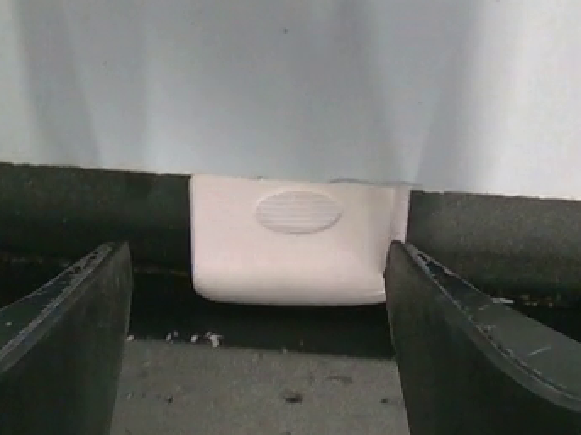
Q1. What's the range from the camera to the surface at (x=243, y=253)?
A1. 14.9 cm

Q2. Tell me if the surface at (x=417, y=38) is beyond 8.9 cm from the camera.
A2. Yes

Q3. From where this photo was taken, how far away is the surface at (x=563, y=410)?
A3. 6.5 cm

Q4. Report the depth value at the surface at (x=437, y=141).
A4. 12.8 cm

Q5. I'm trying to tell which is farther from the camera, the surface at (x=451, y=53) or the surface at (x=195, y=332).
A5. The surface at (x=195, y=332)

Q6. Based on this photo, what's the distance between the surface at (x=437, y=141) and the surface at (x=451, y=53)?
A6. 1.7 cm

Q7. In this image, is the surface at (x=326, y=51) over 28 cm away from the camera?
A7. No

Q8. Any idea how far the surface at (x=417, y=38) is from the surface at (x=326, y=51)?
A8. 1.6 cm

